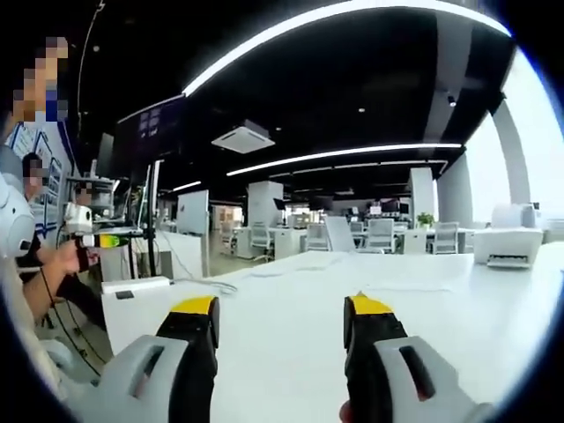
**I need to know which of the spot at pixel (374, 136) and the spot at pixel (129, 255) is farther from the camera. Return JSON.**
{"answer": "spot at pixel (374, 136)"}

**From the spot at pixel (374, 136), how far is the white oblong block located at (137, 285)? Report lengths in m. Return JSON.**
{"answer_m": 4.12}

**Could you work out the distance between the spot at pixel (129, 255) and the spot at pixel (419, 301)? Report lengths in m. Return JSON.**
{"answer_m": 1.75}

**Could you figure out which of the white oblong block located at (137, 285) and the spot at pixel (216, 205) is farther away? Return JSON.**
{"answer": "spot at pixel (216, 205)"}

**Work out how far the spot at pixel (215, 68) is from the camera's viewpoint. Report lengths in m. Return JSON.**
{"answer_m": 1.47}

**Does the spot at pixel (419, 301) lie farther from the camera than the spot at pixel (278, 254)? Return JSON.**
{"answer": false}

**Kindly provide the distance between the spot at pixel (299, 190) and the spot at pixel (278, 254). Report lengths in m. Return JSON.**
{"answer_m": 1.94}

